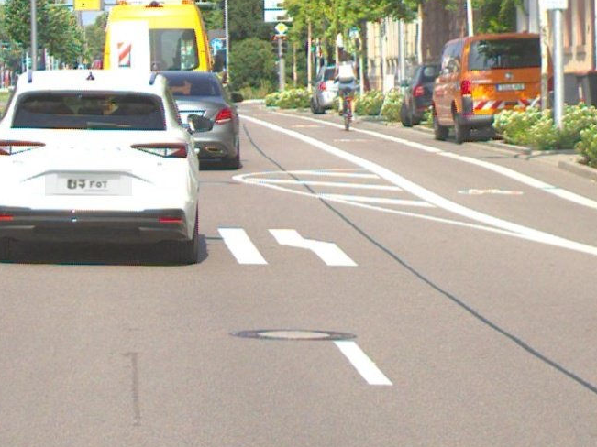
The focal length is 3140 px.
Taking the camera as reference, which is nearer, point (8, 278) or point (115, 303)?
point (115, 303)

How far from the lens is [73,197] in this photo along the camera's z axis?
24790mm

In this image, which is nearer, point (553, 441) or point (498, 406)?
point (553, 441)

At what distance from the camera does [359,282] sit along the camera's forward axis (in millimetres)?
24612

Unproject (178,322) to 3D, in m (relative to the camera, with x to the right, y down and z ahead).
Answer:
(-0.77, 0.64, 20.23)

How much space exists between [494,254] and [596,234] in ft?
11.1

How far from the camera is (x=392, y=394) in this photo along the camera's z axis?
51.9ft

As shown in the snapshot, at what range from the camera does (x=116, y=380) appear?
1627cm

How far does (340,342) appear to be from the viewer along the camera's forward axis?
1906 centimetres

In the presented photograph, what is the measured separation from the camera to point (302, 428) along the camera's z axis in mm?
14188

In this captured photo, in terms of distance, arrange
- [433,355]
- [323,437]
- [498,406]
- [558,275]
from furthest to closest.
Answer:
1. [558,275]
2. [433,355]
3. [498,406]
4. [323,437]

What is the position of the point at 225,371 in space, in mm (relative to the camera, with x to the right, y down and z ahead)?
(-395, 792, 16985)

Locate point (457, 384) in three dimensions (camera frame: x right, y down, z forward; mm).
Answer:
(828, 835, 16490)

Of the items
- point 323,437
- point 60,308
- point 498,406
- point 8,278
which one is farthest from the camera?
point 8,278

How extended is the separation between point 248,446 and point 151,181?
449 inches

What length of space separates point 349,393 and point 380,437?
1.99m

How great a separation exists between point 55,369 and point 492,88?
41.5 meters

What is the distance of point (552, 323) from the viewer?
20686 mm

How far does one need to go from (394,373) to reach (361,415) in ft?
7.29

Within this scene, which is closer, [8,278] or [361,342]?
[361,342]

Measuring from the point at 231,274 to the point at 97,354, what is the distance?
726 centimetres

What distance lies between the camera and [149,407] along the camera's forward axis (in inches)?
589

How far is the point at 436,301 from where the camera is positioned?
22.6m
